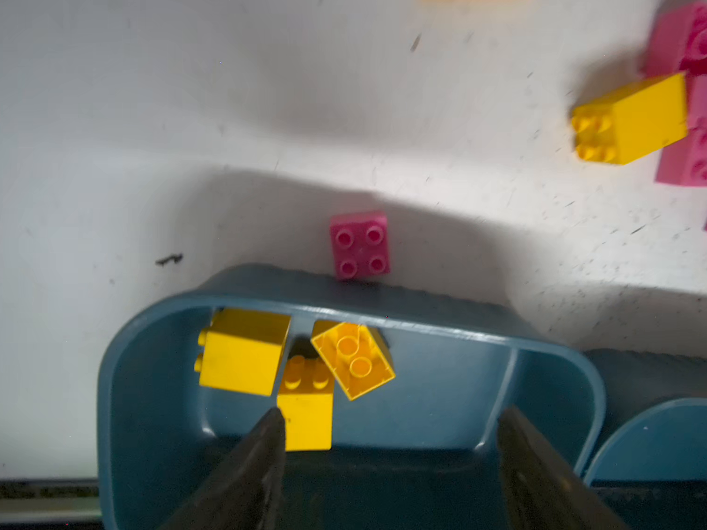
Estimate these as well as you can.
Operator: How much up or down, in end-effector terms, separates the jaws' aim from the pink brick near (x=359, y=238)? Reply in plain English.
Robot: The vertical component of the pink brick near (x=359, y=238)'s offset from the gripper axis, in the wrist image, is 1.1 cm up.
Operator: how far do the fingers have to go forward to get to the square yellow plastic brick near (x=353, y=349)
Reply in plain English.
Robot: Depth-wise, along the approach, the square yellow plastic brick near (x=353, y=349) lies in front of the fingers by 8.0 cm.
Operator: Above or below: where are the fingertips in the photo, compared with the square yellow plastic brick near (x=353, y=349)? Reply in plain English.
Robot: In the photo, the fingertips are below the square yellow plastic brick near (x=353, y=349).
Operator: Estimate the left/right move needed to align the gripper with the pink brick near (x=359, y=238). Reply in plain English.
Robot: The left-right offset of the pink brick near (x=359, y=238) with respect to the end effector is 1.5 cm left.
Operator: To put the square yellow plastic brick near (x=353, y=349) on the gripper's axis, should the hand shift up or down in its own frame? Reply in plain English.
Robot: In the gripper's frame, pointing straight at the square yellow plastic brick near (x=353, y=349) requires the gripper to move down.
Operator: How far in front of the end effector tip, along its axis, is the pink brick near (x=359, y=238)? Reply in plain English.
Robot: Along where the gripper points, the separation between its tips and the pink brick near (x=359, y=238) is 9.5 cm.
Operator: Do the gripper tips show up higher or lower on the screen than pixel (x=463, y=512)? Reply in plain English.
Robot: In the picture, the gripper tips appear higher than pixel (x=463, y=512).
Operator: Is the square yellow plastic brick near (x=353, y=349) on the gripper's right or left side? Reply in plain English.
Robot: In this image, the square yellow plastic brick near (x=353, y=349) sits on the gripper's left.
